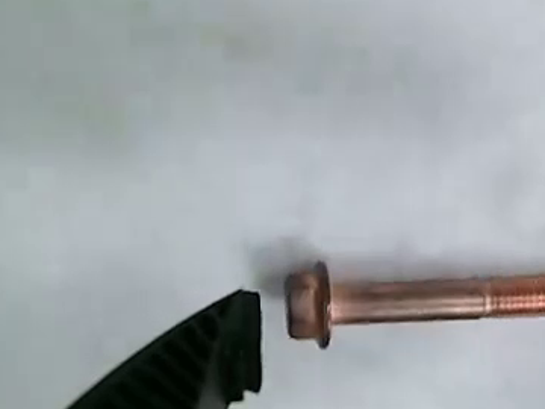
Prompt: Is the surface at (295,58) nearer to the camera than the surface at (401,335), or the other way round?
Response: surface at (295,58)

Prompt: Estimate depth: the surface at (380,99). [mm] Leave out the unit.
Response: 141

Prompt: Estimate the distance from the camera to the surface at (477,302). [mm] Leave out the unit.
Response: 158

